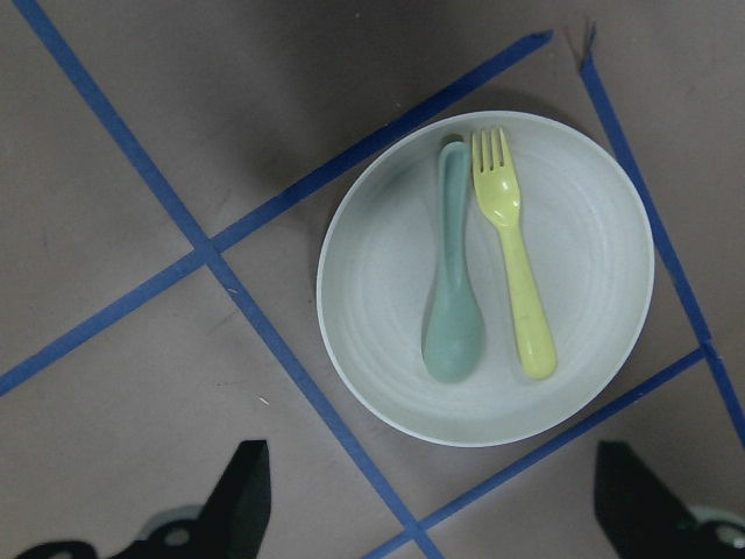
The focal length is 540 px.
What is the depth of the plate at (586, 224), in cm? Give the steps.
True size ≈ 21.3 cm
Opposite edges: (408, 432), (561, 125)
Size in the image = √((561 - 408)² + (432 - 125)²) = 343 px
Distance from the camera = focal length · true size / size in the image = 540 · 21.3 / 343 = 33.5 cm
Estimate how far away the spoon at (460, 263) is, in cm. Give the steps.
True size ≈ 15.2 cm
Opposite edges: (450, 382), (470, 150)
Size in the image = √((470 - 450)² + (382 - 150)²) = 233 px
Distance from the camera = focal length · true size / size in the image = 540 · 15.2 / 233 = 35.2 cm
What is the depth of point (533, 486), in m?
0.411
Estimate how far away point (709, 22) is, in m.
0.326
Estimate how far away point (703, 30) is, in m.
0.327
